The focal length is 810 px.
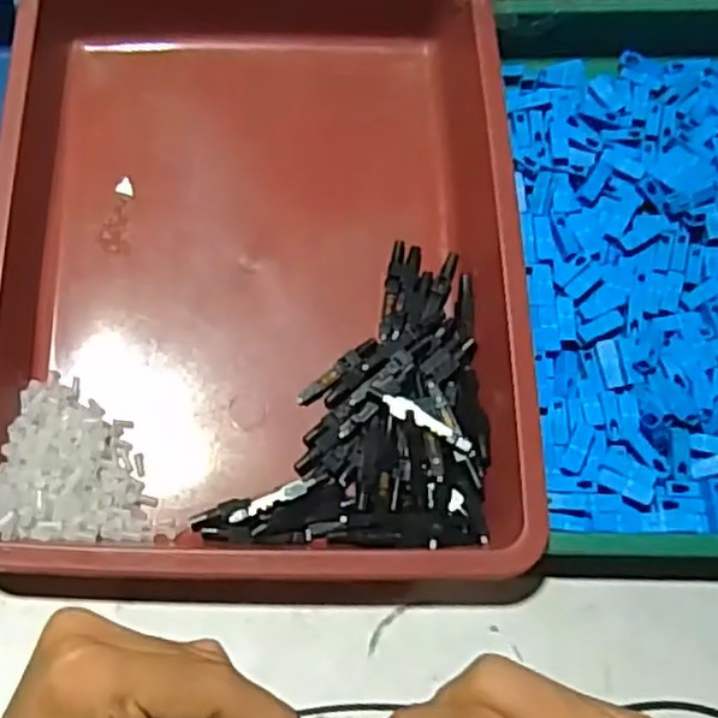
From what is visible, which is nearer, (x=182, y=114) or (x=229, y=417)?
(x=229, y=417)

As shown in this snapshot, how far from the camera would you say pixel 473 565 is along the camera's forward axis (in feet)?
1.24

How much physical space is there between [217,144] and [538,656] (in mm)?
325

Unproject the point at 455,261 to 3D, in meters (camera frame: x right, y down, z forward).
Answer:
(0.050, -0.054, 0.464)

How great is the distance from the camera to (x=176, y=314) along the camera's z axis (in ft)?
1.46

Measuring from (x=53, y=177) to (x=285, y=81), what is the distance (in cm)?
15.3

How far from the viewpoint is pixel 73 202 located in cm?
44.7

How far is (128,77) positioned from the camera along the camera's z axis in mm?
485

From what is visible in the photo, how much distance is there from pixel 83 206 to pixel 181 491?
17.5 cm

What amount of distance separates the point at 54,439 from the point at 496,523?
217mm

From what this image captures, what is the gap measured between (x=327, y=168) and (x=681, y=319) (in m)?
0.21

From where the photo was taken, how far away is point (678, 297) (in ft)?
1.55

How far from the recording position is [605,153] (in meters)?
0.49

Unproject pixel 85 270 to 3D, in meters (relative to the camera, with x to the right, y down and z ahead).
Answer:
(-0.154, -0.050, 0.437)

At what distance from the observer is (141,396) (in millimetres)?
425

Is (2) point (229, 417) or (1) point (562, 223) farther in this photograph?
(1) point (562, 223)

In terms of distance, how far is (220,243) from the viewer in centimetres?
46.2

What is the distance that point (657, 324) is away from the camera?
0.46 meters

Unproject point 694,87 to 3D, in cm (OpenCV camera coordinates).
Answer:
(19.3, -16.0, 52.0)

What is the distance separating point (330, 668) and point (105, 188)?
289mm
